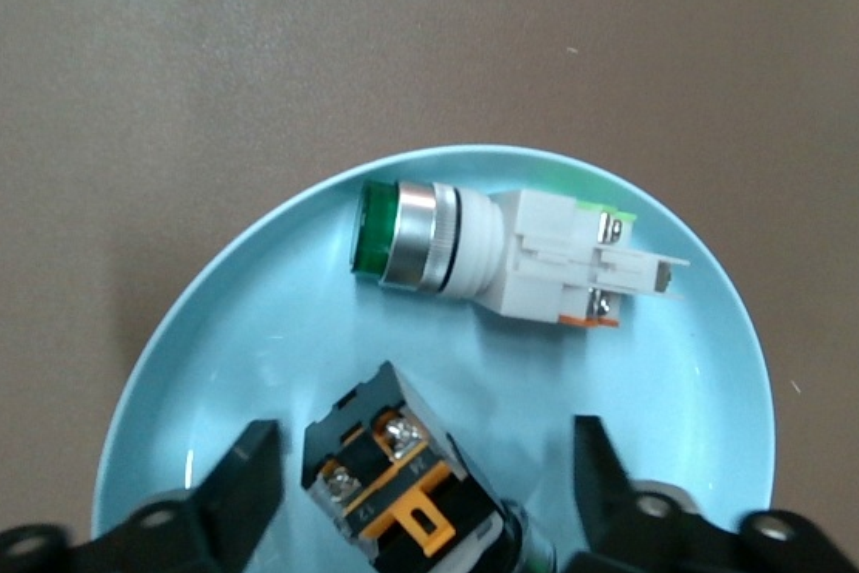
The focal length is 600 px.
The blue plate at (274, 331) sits 5.2 cm from the gripper's fingertips.
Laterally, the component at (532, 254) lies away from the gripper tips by 2.6 cm right.
